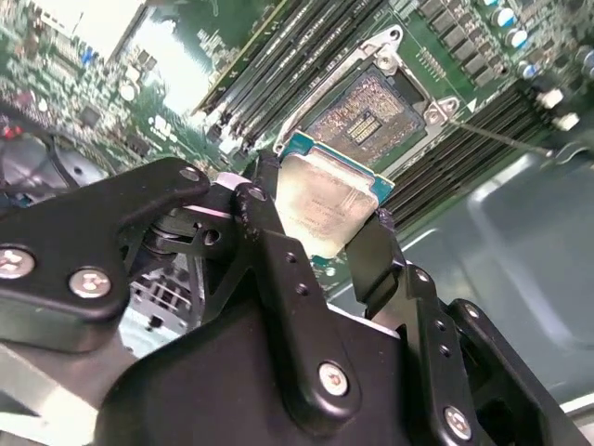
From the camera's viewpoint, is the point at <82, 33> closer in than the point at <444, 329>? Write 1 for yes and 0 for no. 0
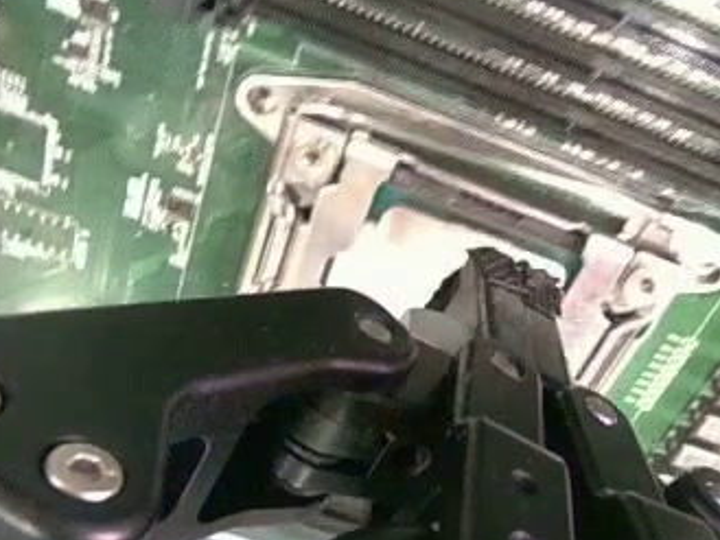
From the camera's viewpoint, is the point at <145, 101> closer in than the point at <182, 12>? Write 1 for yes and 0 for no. 0
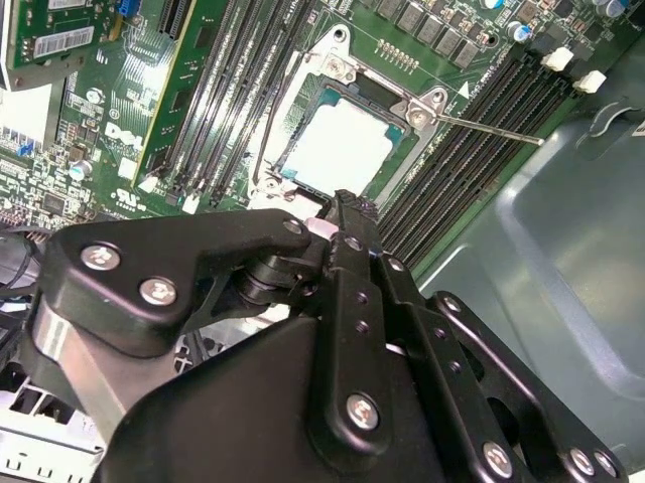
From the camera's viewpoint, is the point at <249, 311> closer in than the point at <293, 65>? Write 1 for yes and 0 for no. 1
